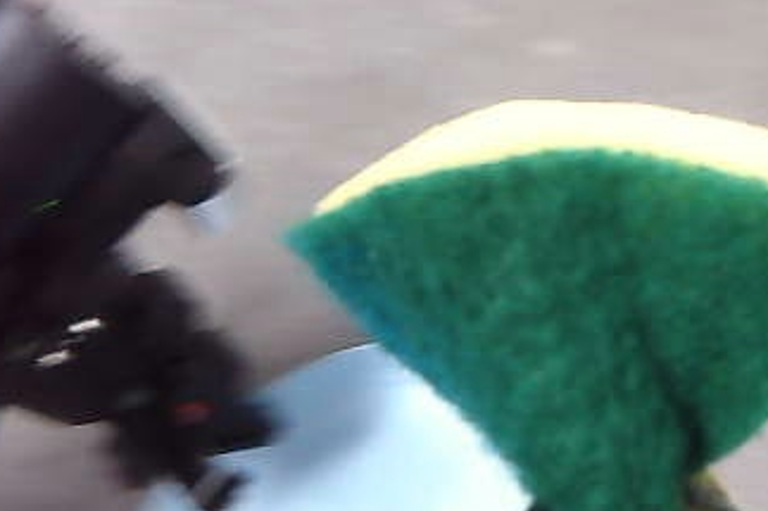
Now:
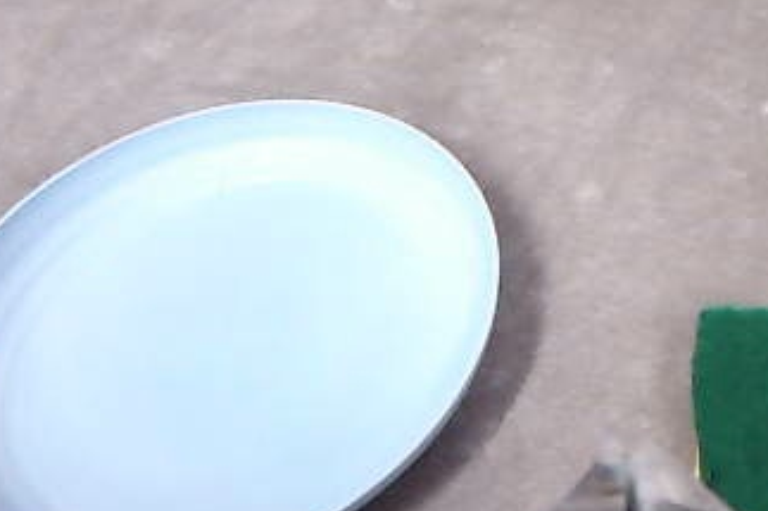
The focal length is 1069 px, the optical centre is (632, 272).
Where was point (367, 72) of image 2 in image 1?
hidden
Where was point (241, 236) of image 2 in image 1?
[404, 487]
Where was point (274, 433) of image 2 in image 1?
out of view
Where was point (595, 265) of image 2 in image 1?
out of view
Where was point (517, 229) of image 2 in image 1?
hidden
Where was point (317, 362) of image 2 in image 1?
out of view
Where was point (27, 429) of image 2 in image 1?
out of view
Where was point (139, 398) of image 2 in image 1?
out of view
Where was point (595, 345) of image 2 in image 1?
out of view
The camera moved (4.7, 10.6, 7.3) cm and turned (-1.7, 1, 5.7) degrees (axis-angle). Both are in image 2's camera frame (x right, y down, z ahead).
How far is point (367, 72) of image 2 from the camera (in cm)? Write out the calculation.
Match in image 1: hidden, so can't triangulate
Estimated depth: about 47.1 cm
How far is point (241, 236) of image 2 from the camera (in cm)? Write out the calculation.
Match in image 1: (404, 487)
Lens distortion: small
Corrected for the turn = (404, 487) rotated by (1.7, -1, -5.7) degrees = (407, 477)
Disparity in y = 477 - 236 = 241 px
Pixels from centre = 477 - 272 = 205 px
Depth = (focal length * move down - pixels from centre * move ahead) / disparity = (1069 * 10.6 - 205 * 7.3) / 241 = (11331.4 - 1496.5) / 241 = 9834.9 / 241 = 40.8 cm
